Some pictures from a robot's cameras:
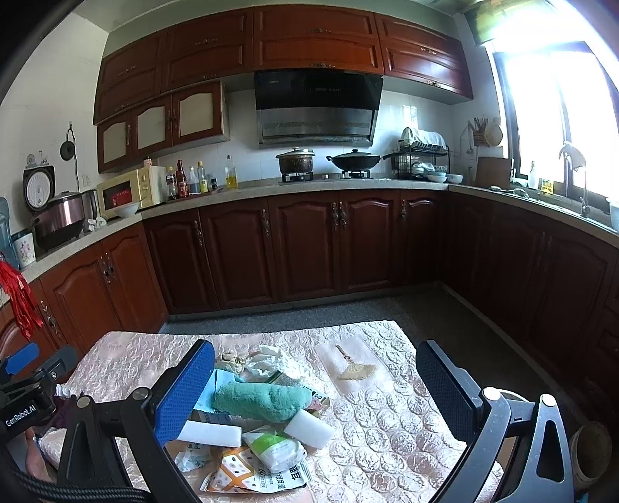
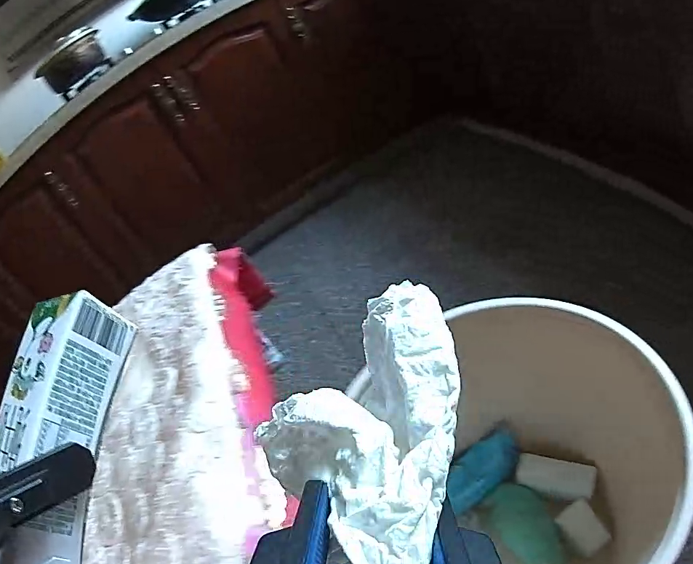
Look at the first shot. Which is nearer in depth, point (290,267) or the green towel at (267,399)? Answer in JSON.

{"estimate": "green towel at (267,399)"}

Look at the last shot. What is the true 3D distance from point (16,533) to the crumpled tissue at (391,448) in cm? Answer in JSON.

{"estimate_cm": 13.9}

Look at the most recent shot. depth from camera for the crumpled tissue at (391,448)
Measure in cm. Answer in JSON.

{"estimate_cm": 11.0}

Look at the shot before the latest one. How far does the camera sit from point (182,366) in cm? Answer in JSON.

{"estimate_cm": 8.5}

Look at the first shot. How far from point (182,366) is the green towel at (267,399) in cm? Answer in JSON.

{"estimate_cm": 23.7}

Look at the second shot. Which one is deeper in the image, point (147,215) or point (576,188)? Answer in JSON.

{"estimate": "point (147,215)"}

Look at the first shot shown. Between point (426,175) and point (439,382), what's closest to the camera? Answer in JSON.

{"estimate": "point (439,382)"}

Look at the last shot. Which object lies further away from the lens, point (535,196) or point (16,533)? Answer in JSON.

{"estimate": "point (535,196)"}

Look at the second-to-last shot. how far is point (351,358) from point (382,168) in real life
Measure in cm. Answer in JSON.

{"estimate_cm": 188.7}

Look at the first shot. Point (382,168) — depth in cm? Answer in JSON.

{"estimate_cm": 187.9}

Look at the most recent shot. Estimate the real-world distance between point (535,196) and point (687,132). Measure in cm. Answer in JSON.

{"estimate_cm": 50.3}

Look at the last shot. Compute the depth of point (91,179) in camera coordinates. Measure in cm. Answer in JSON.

{"estimate_cm": 120.2}

